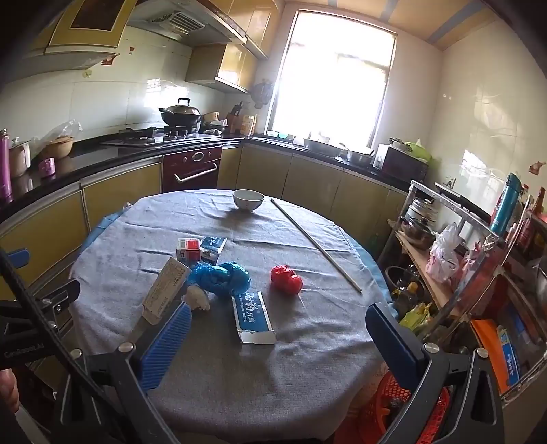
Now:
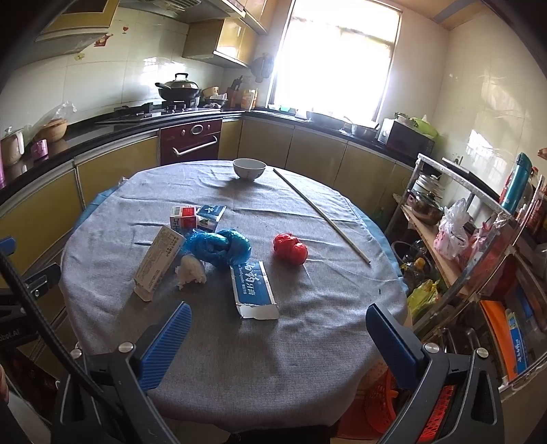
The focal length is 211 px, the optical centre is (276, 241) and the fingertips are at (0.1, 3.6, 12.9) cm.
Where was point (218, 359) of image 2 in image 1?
[222, 378]
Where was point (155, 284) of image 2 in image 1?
[163, 310]
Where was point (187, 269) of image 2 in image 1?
[192, 298]
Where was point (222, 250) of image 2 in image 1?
[225, 282]
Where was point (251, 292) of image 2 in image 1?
[250, 320]
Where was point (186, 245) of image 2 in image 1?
[192, 276]
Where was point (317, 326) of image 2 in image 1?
[311, 350]
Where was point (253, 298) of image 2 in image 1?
[253, 325]
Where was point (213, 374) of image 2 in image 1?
[217, 391]
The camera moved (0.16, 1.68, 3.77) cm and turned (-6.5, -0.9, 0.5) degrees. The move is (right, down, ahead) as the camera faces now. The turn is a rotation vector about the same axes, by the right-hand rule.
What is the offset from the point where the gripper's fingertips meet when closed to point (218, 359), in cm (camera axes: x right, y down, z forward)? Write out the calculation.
In image 1: (222, 378)
Lens distortion: too large to triangulate
Estimated depth: about 23.8 cm
Right of the camera: about -7.6 cm
Down from the camera: about 15.7 cm
Offset = (right, down, depth) - fingertips = (-7.6, 15.7, 23.8) - (0.1, 3.6, 12.9) = (-7.7, 12.1, 10.9) cm
Would closing now pinch that exact spot? no
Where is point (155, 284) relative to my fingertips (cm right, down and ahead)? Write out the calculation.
In image 1: (163, 310)
Lens distortion: large, but it mostly cancels out here
With the camera's turn undone = (163, 310) rotated by (6.5, 0.9, -0.5) degrees = (171, 285)
Disparity in x = 171 - 155 = 16 px
Pixels from centre = 171 - 276 = -105 px
Depth = (focal length * move right - pixels from centre * move ahead) / disparity = (211 * 0.16 - (-105) * 3.77) / 16 = (33.76 - (-395.85)) / 16 = 429.61 / 16 = 26.9 cm
Right of the camera: about -18.0 cm
Down from the camera: about 6.4 cm
Offset = (right, down, depth) - fingertips = (-18.0, 6.4, 26.9) - (0.1, 3.6, 12.9) = (-18.1, 2.8, 14.0) cm
Would closing now pinch that exact spot? no
